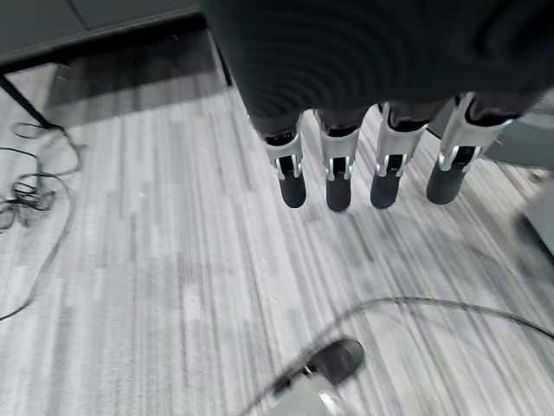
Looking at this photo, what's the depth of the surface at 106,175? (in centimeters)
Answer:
82.6 centimeters or so.
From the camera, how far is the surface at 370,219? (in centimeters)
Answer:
Somewhere near 69.4 centimeters.
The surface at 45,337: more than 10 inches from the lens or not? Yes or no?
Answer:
Yes
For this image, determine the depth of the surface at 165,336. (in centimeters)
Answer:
Its depth is about 59.5 centimeters.
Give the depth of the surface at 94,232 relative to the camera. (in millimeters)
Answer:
Around 741 millimeters.
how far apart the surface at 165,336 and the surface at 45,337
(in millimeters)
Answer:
Estimated: 285 millimeters.
